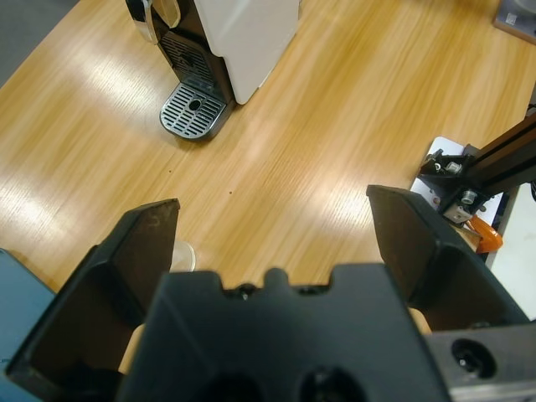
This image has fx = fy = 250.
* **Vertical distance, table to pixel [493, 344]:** 11.2 inches
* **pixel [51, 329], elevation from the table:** 11.0 inches
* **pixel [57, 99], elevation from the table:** 0.0 inches
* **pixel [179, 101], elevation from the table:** 1.0 inches
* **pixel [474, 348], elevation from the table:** 11.2 inches
